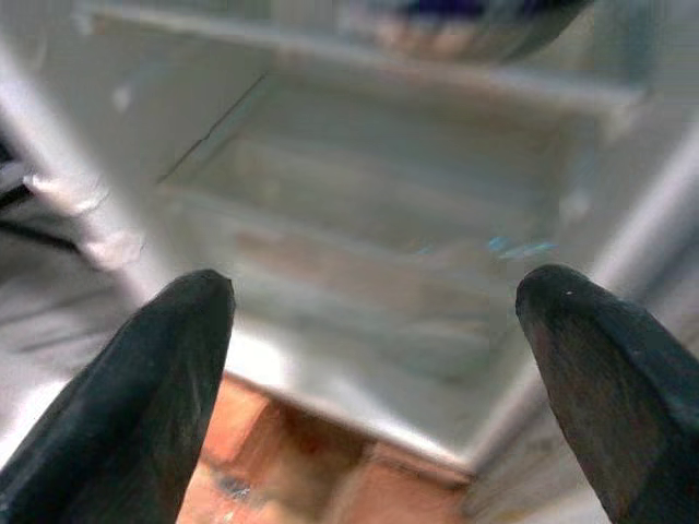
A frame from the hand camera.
For this image, determine the depth of point 358,413. A rough figure will do.

0.52 m

Give an estimate of the distance between point 237,378 and point 378,428. A rough figure will do.

0.20 m

depth from camera for point 243,417
A rough figure will do.

0.57 m

How far away does point 378,428 sit from the point where this was shot? A rough figure will do.

0.51 m

